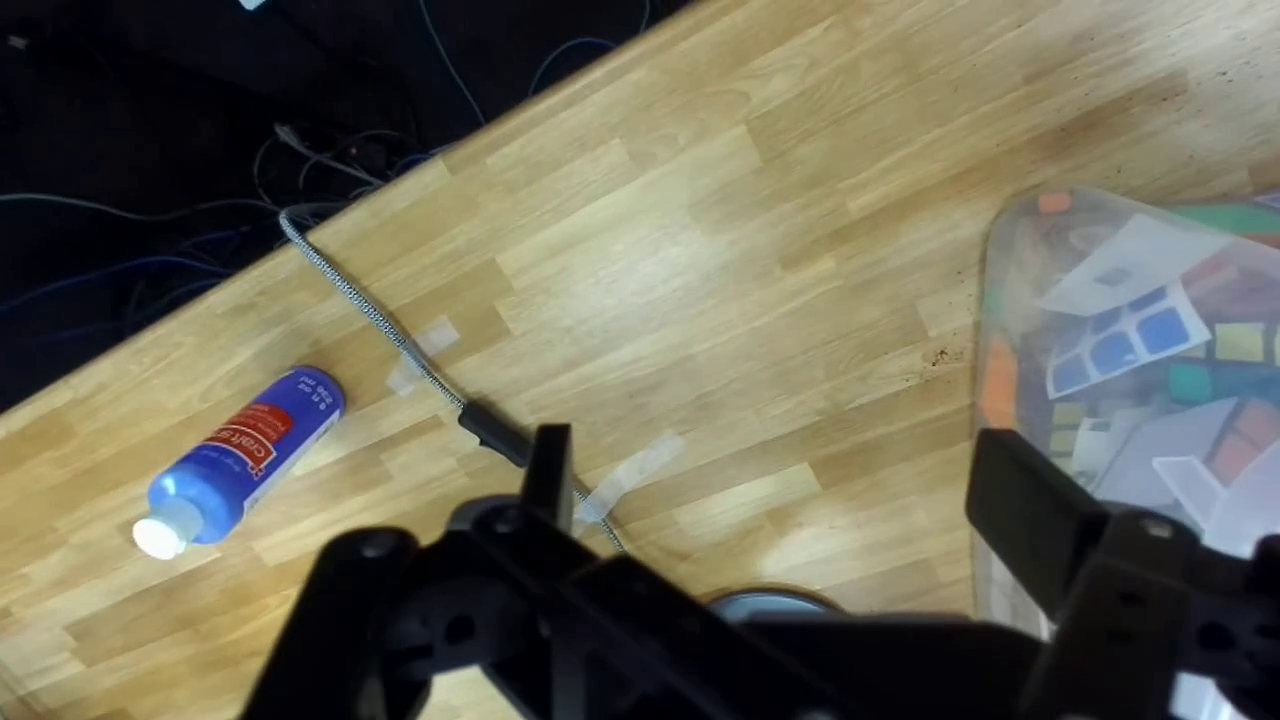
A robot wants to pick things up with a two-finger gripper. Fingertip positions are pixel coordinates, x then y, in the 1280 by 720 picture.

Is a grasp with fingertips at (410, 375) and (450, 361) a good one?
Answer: Yes

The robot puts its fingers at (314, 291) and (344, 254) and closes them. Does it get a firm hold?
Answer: No

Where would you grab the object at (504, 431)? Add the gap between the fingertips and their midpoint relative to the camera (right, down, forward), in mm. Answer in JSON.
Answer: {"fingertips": [[415, 386], [449, 355]], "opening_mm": 39, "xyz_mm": [-146, 5, 514]}

